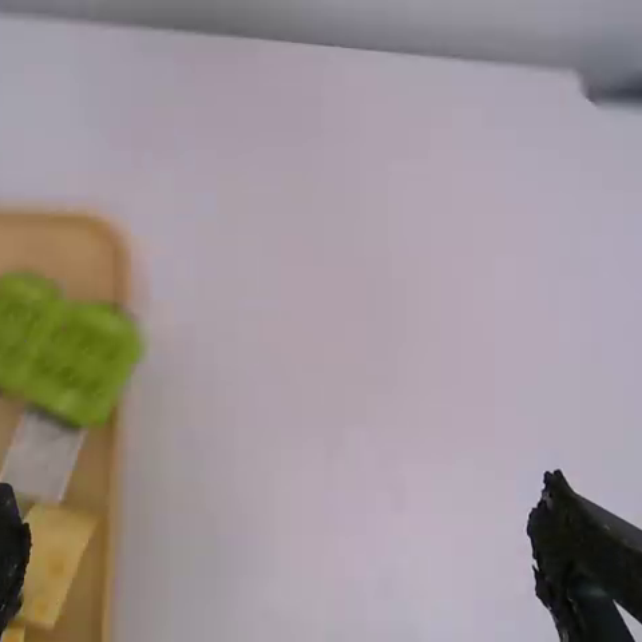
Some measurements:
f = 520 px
Query: What forward advance puts the fingertips level with the yellow block at x=54, y=563 in cm? Roughly is fine.
Result: 10 cm
Query: In gripper terms, how much left/right and up/down until the tool tip points at the yellow block at x=54, y=563 in cm? Roughly is fine.
Result: Left: 10 cm, then down: 13 cm
Query: How far must you still advance to be level with the green block at x=46, y=347 in cm? Roughly is fine.
Result: 16 cm
Query: The green block at x=46, y=347 right of the gripper?
Result: Nope
